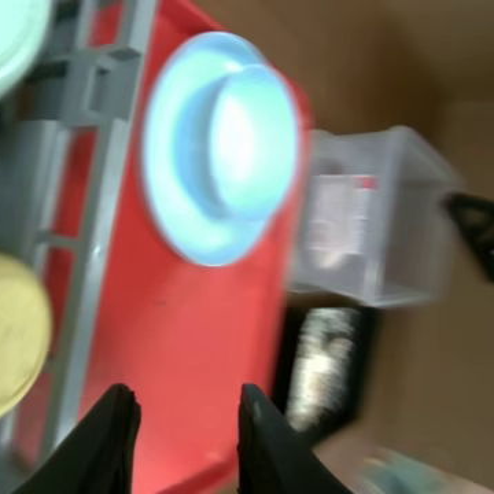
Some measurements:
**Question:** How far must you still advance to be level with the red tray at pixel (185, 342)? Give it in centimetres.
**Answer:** Along the gripper's pointing direction, the red tray lies ahead of the fingertips by 24.5 cm.

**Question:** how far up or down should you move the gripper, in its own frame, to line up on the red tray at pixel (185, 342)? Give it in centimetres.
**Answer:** The gripper's vertical error to the red tray at pixel (185, 342), expressed in its own frame, is 17.5 cm down.

